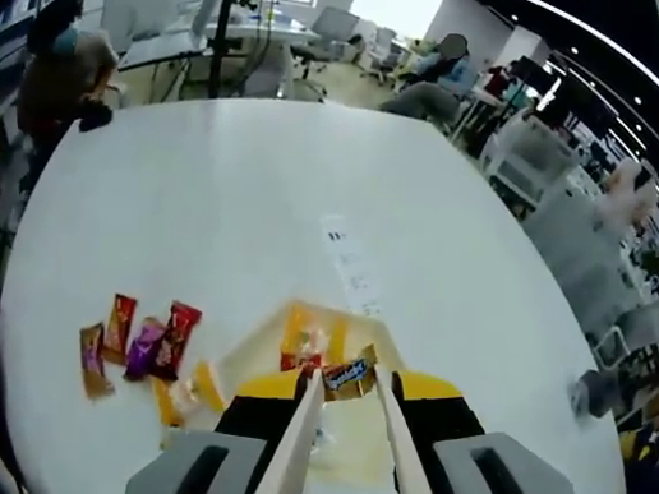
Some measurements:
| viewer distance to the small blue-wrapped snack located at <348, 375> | 11.1cm. |
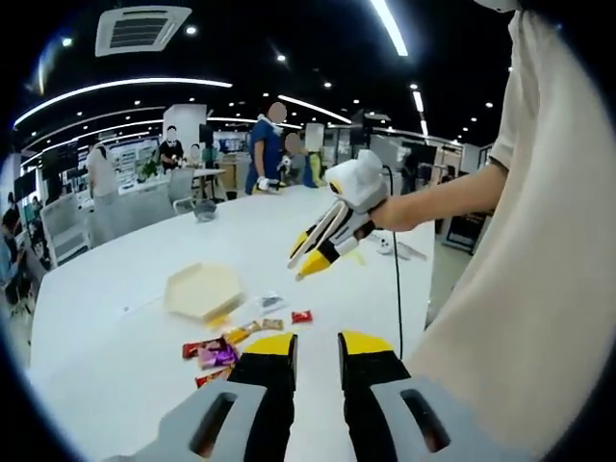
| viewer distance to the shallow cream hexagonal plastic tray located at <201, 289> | 45.6cm. |
